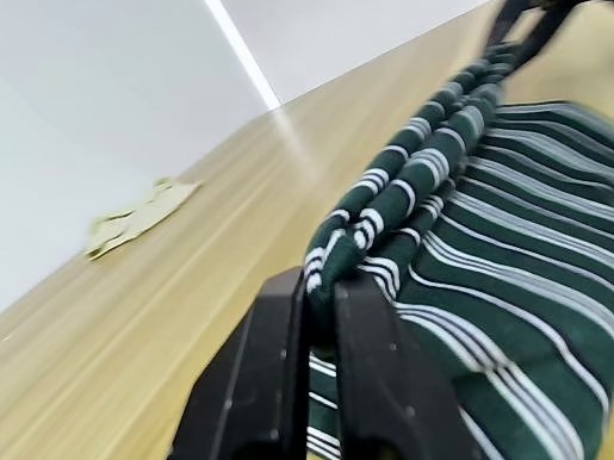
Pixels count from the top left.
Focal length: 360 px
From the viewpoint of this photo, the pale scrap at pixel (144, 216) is 0.66 meters away.
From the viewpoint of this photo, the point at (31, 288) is 0.63 meters away.
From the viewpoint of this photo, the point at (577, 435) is 0.11 meters away.
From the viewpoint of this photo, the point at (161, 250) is 0.49 meters away.
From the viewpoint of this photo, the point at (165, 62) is 0.84 meters away.
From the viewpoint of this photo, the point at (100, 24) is 0.73 meters away.
